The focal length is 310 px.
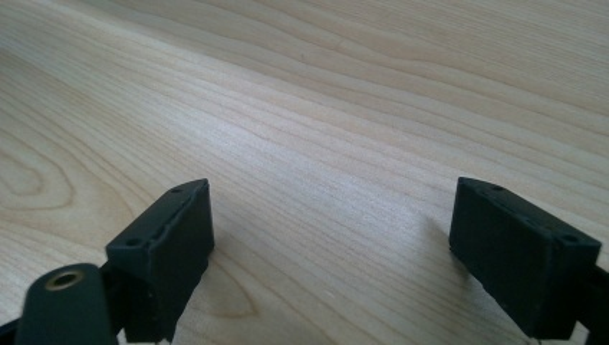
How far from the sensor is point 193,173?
0.118m

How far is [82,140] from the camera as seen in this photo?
0.412 feet

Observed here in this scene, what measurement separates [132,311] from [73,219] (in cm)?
6.8

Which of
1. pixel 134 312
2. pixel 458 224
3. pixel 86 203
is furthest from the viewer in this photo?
pixel 86 203

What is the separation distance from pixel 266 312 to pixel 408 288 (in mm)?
45

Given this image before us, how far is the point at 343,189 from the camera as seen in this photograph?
11.5cm

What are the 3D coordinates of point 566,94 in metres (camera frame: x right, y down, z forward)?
(0.116, -0.035, 0.137)

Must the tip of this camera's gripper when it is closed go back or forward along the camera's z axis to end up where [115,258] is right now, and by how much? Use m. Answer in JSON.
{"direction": "back", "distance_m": 0.054}

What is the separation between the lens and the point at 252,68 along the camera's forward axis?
145 mm

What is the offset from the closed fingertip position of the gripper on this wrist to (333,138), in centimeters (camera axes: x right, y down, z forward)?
(0.3, -2.0, 1.3)

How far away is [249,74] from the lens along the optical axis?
14.3 centimetres

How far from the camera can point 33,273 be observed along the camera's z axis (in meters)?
0.100

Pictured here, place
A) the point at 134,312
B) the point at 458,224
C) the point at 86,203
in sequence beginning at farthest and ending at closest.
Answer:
the point at 86,203, the point at 458,224, the point at 134,312

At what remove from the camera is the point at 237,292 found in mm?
98

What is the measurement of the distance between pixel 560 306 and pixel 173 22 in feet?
0.614

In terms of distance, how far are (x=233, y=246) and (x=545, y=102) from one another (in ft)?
0.470

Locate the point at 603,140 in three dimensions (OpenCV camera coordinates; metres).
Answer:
(0.121, -0.013, 0.125)

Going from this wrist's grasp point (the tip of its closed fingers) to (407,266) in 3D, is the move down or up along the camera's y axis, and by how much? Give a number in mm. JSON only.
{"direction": "down", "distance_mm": 24}

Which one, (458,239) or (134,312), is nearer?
(134,312)

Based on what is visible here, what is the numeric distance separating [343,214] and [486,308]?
5.2 centimetres

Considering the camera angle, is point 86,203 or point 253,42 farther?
point 253,42

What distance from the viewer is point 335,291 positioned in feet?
0.321

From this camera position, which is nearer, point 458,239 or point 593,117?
point 458,239

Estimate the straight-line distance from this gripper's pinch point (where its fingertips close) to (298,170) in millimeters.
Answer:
15

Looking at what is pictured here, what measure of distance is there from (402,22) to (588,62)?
8.8 centimetres

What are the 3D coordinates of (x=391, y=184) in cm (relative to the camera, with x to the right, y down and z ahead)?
(3.2, 0.5, 11.6)

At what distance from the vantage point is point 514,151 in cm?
12.3
